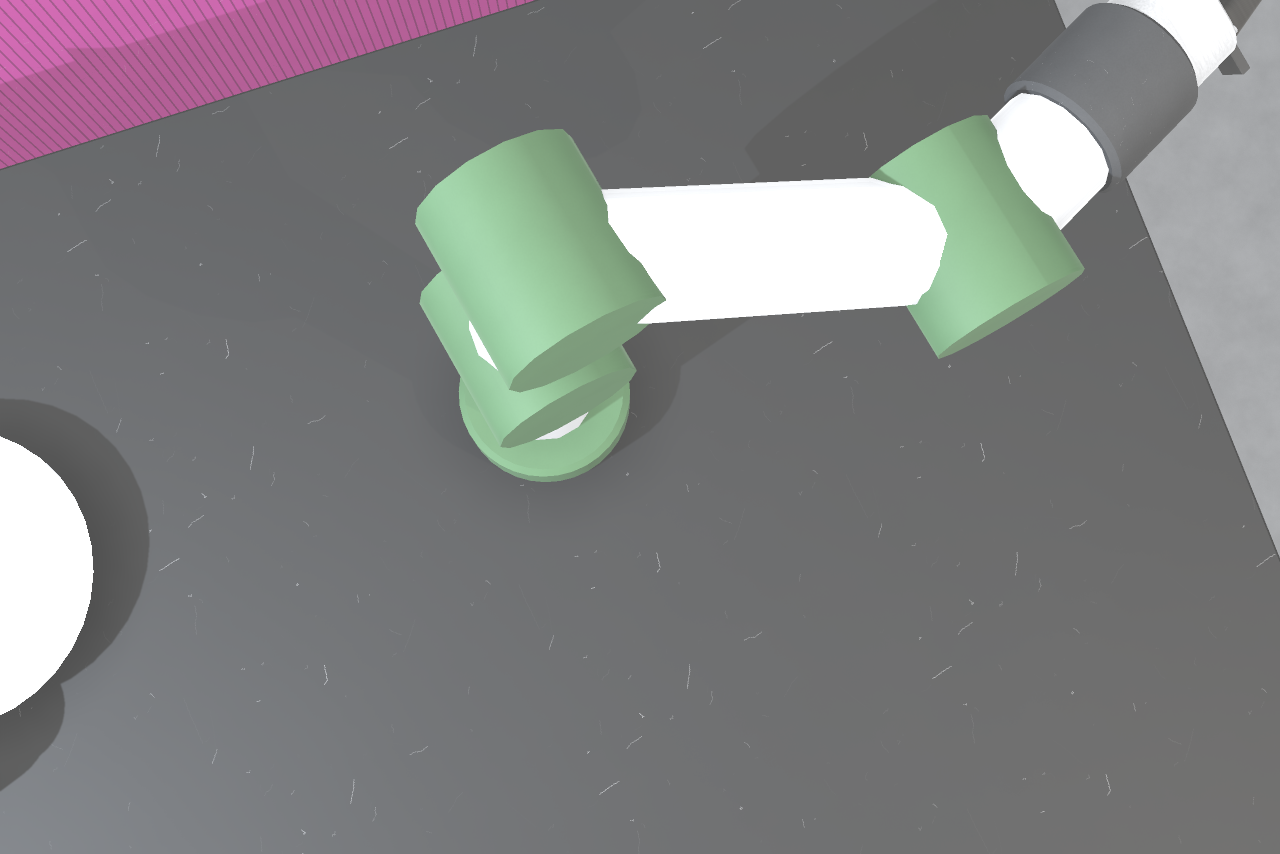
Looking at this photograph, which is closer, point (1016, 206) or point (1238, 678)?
point (1016, 206)

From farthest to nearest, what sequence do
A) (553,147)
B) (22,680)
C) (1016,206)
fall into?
(22,680) → (1016,206) → (553,147)

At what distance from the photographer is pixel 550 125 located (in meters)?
1.034

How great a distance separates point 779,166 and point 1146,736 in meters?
0.431

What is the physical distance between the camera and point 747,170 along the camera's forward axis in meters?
1.029

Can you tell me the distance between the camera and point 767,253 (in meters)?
0.701

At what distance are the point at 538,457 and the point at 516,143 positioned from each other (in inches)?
12.66

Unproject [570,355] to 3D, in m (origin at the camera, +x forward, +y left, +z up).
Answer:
(0.697, 0.031, 0.032)

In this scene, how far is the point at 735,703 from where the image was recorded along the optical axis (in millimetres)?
973

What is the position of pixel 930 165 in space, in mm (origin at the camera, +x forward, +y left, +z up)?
(726, -135, 122)

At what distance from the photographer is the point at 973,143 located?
732 mm

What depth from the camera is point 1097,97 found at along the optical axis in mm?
738

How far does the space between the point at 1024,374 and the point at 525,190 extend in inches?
17.98

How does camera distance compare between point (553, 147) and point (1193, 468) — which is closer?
point (553, 147)

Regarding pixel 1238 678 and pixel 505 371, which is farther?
pixel 1238 678

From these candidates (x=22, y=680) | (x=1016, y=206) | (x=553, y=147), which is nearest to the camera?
(x=553, y=147)

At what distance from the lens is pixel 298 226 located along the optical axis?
1022 mm

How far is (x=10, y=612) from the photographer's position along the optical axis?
3.203 feet

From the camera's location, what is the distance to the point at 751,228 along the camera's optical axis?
700mm

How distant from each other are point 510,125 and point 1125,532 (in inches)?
18.81

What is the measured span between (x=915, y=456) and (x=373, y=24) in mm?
759

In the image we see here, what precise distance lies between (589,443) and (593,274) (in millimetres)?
309

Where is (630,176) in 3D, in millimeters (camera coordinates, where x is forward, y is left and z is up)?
(1028, 6, 165)
